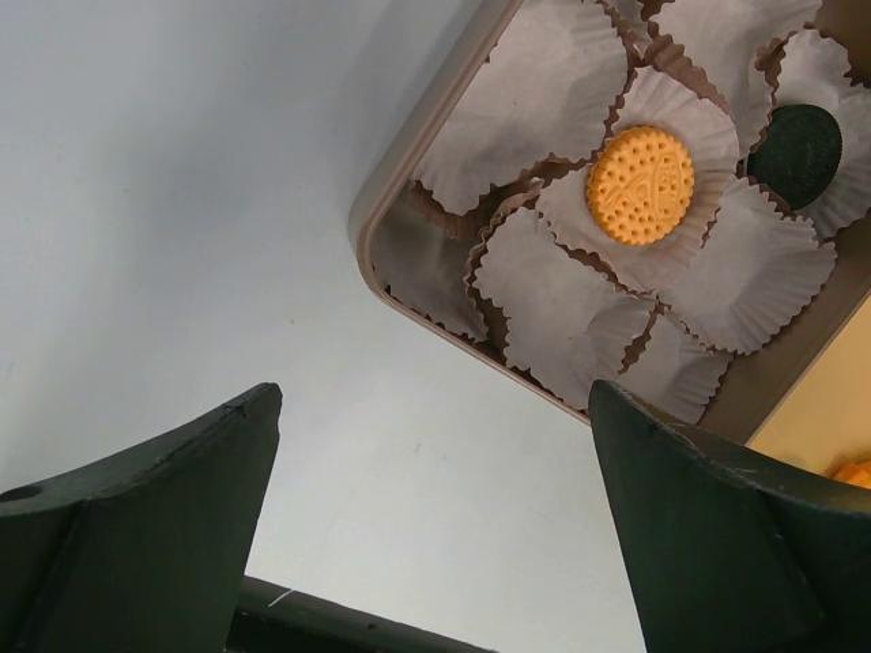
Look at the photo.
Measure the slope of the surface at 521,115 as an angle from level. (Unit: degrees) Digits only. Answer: 8
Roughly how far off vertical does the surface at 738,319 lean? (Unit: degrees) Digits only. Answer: 58
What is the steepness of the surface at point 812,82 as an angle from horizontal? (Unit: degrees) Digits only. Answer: 22
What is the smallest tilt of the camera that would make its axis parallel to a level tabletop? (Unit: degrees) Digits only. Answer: 68
